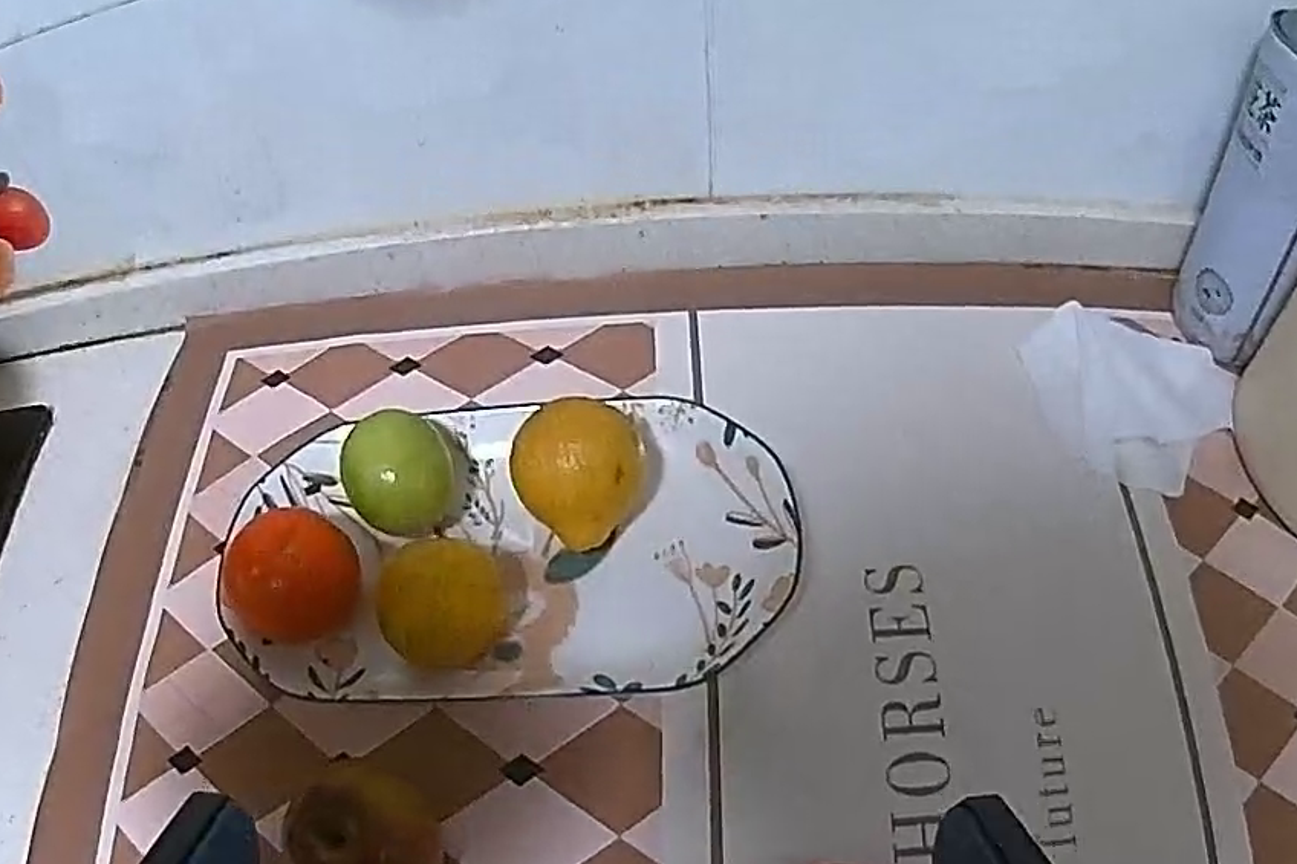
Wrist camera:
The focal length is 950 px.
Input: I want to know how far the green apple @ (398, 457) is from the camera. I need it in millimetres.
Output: About 426 mm
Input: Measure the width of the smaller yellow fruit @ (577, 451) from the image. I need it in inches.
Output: About 2.4 in
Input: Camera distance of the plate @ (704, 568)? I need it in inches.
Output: About 17.1 in
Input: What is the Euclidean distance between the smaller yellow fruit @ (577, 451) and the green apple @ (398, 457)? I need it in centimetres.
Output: About 8.4 cm
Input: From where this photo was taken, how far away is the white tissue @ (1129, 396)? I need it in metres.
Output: About 0.455 m
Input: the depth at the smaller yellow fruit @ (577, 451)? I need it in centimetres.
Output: About 40.8 cm
